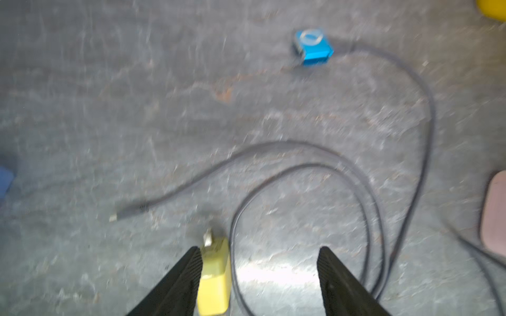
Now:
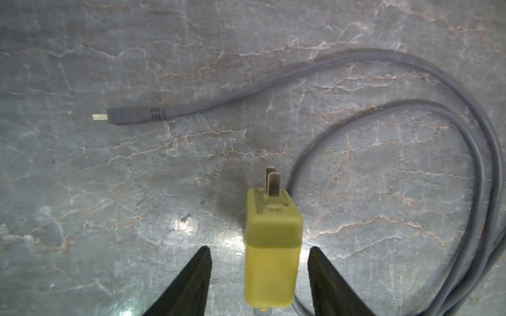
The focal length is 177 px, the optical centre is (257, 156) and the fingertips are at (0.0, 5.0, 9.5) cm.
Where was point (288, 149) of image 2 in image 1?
[225, 212]
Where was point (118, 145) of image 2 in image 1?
[124, 230]
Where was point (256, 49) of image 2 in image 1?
[195, 160]
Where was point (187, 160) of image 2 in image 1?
[164, 230]
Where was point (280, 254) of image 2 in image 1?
[215, 282]
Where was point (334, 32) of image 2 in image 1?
[239, 140]
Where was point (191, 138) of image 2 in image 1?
[165, 217]
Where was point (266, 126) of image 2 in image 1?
[208, 201]
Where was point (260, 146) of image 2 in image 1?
[207, 213]
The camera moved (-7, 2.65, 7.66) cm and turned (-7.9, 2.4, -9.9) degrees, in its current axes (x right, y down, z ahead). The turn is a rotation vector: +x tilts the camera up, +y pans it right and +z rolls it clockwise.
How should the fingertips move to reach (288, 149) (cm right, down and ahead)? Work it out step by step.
In image 1: (225, 212)
Lens distortion: small
With the camera's turn undone = (225, 212) rotated by (7.9, -2.4, 9.9) degrees = (212, 180)
Shift in x = 212 − 288 = -76 px
Pixels from centre = 212 − 257 = -45 px
Depth = (focal length × move right − pixels from centre × move ahead) / shift = (177 × (-7) − (-45) × 7.66) / (-76) = (-1239 − (-344.7)) / (-76) = -894.3 / (-76) = 11.8 cm
Right of the camera = (x − centre x) × depth / focal length = (288 − 257) × 11.8 / 177 = 2.1 cm
Down from the camera = (y − centre y) × depth / focal length = (149 − 156) × 11.8 / 177 = -0.5 cm
Offset = (right, down, depth) − fingertips = (2.1, -0.5, 11.8) − (0.0, 5.0, 9.5) = (2.1, -5.5, 2.3) cm
Would the fingertips close on that exact spot? no
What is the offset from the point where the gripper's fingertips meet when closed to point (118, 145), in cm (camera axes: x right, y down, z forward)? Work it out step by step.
In image 1: (124, 230)
Lens distortion: small, but non-square pixels can throw off triangulation
Depth by eye ≈ 10.4 cm
Right of the camera = (x − centre x) × depth / focal length = (118 − 257) × 10.4 / 177 = -8.2 cm
Down from the camera = (y − centre y) × depth / focal length = (145 − 156) × 10.4 / 177 = -0.6 cm
Offset = (right, down, depth) − fingertips = (-8.2, -0.6, 10.4) − (0.0, 5.0, 9.5) = (-8.2, -5.6, 0.9) cm
Would the fingertips close on that exact spot? no
